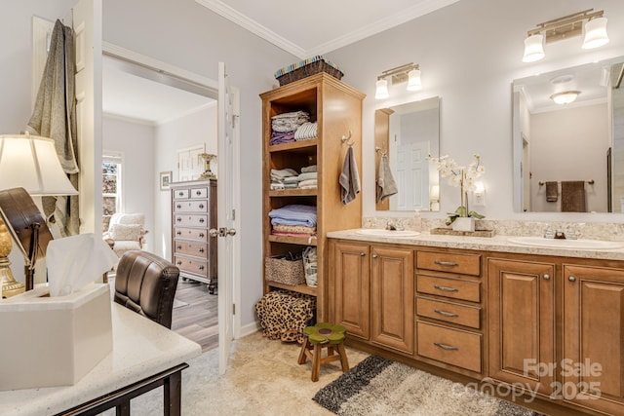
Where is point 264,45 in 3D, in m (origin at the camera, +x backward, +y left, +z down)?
(-2.97, 0.45, -1.54)

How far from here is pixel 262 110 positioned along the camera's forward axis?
9.75 feet

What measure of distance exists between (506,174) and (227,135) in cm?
204

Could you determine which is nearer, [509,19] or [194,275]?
[509,19]

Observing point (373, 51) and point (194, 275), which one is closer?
point (373, 51)

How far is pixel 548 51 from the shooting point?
2111 mm

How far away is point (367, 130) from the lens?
2.95 m

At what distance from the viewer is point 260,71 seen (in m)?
2.94

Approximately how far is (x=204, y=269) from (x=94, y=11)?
3524mm

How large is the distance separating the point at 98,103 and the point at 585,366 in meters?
2.52

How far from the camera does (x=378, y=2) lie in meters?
2.54

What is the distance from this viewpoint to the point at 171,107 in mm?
5254

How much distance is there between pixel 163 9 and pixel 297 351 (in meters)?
2.72

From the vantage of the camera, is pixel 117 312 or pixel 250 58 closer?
pixel 117 312

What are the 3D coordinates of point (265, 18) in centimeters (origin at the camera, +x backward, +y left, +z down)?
(-276, 41, -166)

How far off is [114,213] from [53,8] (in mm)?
4836

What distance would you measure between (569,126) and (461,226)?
0.93 m

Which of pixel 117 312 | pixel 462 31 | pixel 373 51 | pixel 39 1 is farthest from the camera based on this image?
pixel 373 51

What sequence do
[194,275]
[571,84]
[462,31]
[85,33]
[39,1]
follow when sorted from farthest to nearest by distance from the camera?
1. [194,275]
2. [462,31]
3. [571,84]
4. [39,1]
5. [85,33]

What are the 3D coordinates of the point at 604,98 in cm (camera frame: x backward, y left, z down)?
(-195, -182, -68)

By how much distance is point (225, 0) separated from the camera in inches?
98.8

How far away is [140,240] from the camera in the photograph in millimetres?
5379

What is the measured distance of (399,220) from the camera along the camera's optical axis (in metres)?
2.74
